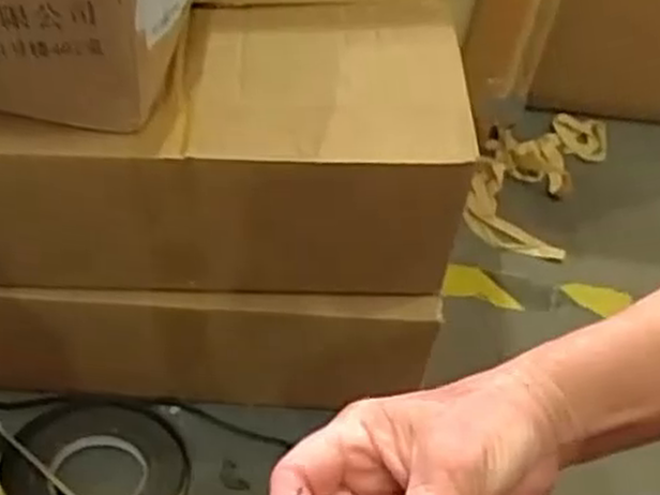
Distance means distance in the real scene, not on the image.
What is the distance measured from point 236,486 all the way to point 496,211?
457 mm

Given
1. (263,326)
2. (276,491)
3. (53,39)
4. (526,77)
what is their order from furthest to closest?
(526,77) → (263,326) → (53,39) → (276,491)

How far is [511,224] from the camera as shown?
100.2 centimetres

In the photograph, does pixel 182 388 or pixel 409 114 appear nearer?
pixel 409 114

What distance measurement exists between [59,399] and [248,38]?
396mm

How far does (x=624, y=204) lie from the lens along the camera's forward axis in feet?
3.60

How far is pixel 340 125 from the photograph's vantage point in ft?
1.97

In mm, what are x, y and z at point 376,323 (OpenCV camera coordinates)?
(38, 63, 707)

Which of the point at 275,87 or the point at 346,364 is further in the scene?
the point at 346,364

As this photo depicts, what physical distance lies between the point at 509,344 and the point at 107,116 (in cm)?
52.6

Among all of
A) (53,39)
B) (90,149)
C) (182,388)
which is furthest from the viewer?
(182,388)

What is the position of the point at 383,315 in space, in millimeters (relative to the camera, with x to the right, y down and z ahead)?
(43, 57, 705)

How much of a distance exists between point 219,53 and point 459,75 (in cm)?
18.5

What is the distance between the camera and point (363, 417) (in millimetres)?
331

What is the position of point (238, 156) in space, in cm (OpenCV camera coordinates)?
(-6.4, -6.3, 57.7)

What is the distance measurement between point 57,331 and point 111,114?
24.0 cm

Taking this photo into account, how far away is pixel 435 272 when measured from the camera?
0.71m

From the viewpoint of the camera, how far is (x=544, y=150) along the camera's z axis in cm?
107.3

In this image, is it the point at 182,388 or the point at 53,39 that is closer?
the point at 53,39

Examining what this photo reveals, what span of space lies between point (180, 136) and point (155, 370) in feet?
0.87

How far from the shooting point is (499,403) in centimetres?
32.8

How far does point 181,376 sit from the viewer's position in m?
0.76

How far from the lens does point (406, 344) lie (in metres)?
0.73
